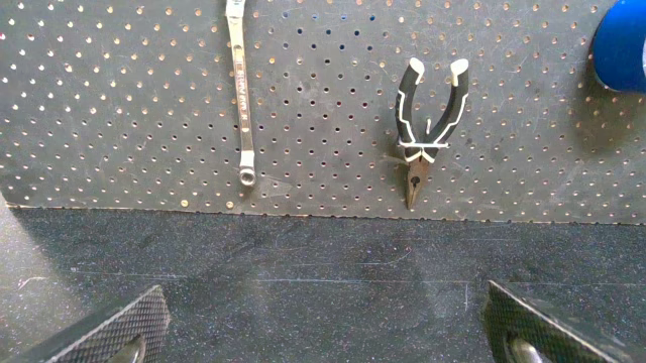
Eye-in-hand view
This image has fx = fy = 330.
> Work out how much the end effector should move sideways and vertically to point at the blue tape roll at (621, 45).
9.8 inches right, then 2.1 inches up
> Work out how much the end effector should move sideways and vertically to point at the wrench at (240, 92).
3.5 inches left, then 0.5 inches up
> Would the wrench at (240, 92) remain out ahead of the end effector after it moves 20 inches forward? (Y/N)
N
